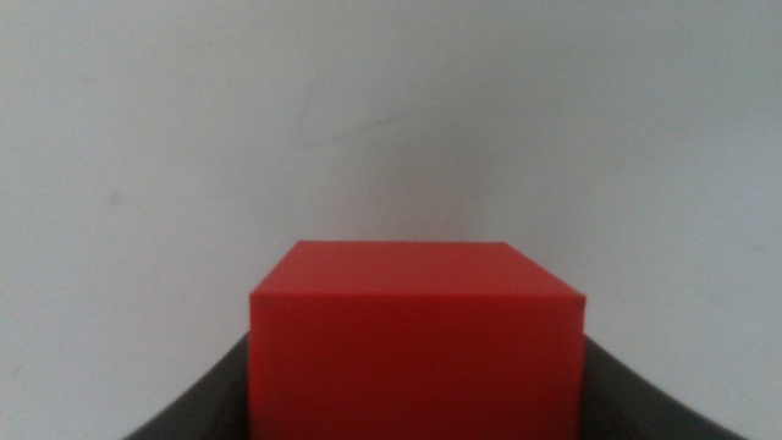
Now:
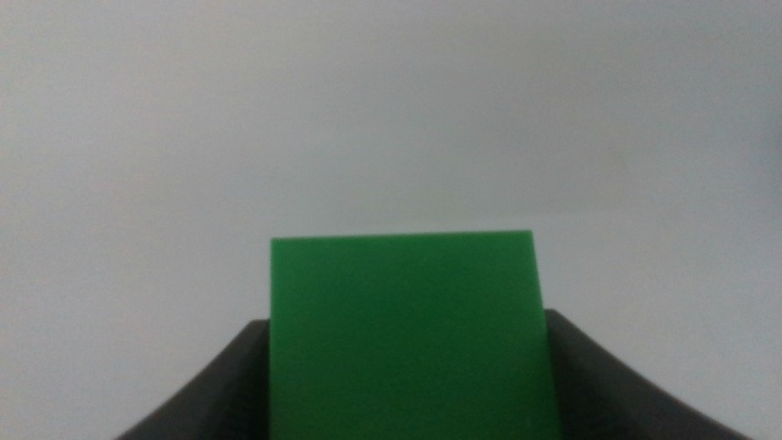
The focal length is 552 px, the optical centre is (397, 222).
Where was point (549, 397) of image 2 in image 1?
on the gripper
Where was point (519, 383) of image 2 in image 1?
moved
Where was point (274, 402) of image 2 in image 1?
on the gripper
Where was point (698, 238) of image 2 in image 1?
out of view
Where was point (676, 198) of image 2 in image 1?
out of view
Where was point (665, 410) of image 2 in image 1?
on the gripper
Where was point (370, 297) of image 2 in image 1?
moved
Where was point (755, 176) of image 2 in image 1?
out of view
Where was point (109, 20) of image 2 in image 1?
out of view
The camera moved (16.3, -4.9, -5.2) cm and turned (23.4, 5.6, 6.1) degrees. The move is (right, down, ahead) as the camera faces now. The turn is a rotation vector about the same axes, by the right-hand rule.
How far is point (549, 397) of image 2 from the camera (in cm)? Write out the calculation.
Same point in image 1: it moves with the camera, so can't triangulate
Depth ~ 10.3 cm
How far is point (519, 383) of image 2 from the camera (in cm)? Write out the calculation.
Same point in image 1: it moved, so can't triangulate
Depth ~ 10.4 cm
